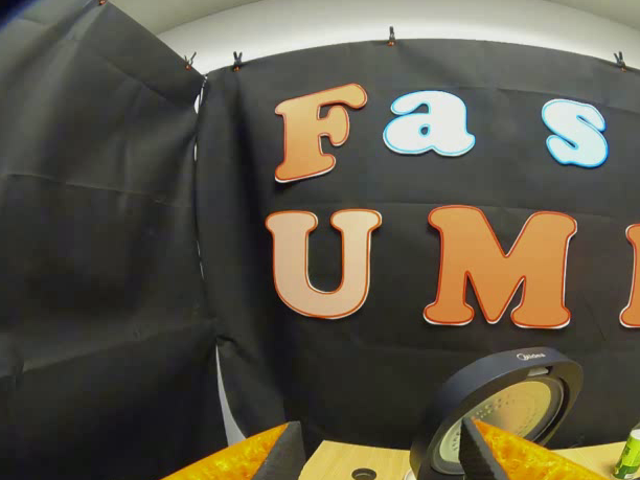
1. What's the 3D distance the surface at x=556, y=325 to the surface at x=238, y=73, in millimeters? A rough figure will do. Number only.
1380
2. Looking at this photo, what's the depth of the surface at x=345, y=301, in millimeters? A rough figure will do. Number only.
856
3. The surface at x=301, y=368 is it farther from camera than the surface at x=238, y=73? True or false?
False.
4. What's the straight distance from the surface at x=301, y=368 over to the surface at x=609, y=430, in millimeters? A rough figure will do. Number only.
949
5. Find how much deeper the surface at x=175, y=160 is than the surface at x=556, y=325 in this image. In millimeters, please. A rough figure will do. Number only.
351
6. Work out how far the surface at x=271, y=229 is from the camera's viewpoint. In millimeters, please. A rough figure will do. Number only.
983
